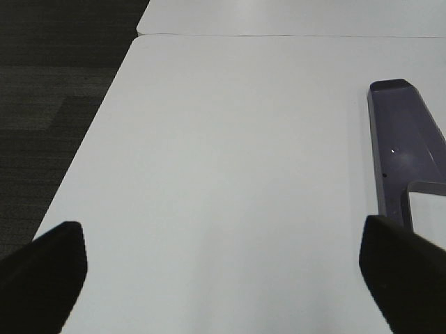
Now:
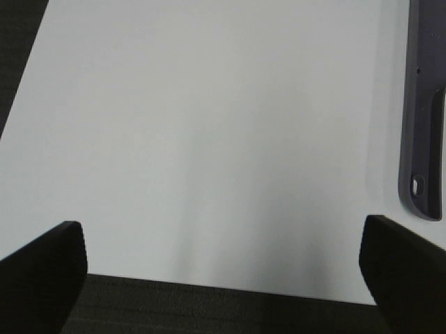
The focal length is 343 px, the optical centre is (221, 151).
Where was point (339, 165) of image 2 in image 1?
[328, 253]
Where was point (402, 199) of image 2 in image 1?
hidden
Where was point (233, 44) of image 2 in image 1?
[231, 158]
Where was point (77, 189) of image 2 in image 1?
[93, 280]
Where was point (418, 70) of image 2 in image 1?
[383, 175]
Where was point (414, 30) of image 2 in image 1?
[374, 146]
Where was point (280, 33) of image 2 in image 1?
[268, 150]
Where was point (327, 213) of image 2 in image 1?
[323, 297]
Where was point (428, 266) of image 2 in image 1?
on the gripper
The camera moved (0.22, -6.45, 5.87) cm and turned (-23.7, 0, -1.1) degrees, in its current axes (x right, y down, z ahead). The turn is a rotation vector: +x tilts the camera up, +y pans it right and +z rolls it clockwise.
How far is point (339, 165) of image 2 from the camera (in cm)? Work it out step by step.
Match in image 1: (328, 253)
Lens distortion: small
Corrected for the turn = (328, 253) rotated by (23.7, 0, 1.1) degrees = (324, 110)
Disparity in y = 110 − 165 = -55 px
Pixels from centre = 110 − 151 = -41 px
Depth = (focal length × move down − pixels from centre × move ahead) / disparity = (343 × (-6.45) − (-41) × 5.87) / (-55) = (-2212.35 − (-240.67)) / (-55) = -1971.68 / (-55) = 35.8 cm
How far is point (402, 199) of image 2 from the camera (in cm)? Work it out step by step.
Match in image 1: hidden, so can't triangulate
Estimated depth ≈ 33.8 cm
